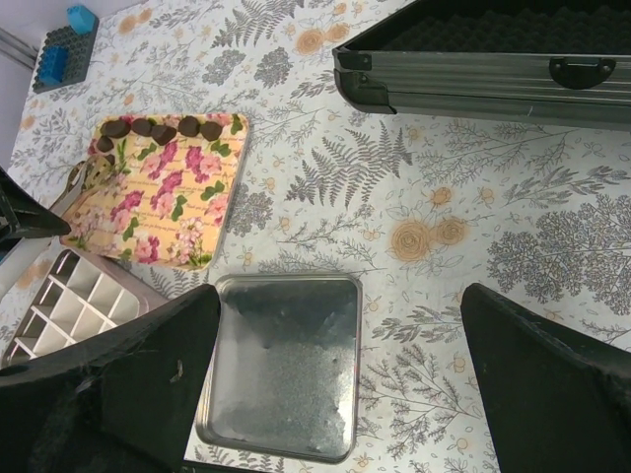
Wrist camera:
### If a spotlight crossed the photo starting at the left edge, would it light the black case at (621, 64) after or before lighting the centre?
After.

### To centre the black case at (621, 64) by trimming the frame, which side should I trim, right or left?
Left.

